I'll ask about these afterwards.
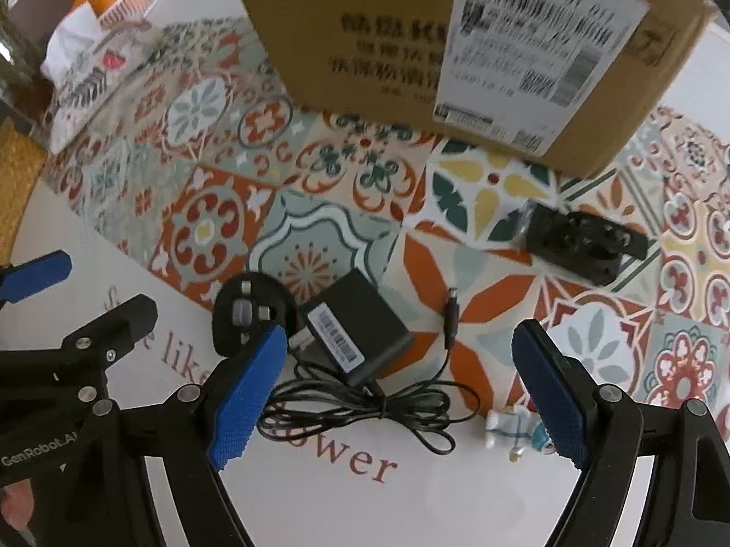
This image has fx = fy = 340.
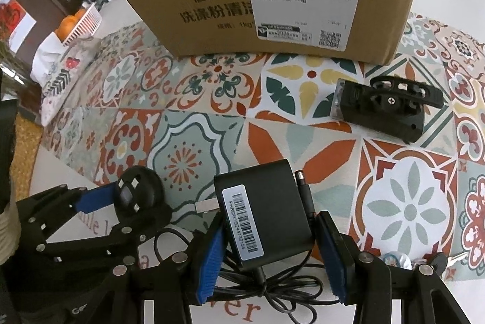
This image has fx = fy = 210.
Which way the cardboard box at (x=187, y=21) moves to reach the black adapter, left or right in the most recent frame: right.
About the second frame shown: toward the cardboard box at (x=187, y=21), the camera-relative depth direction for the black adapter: farther
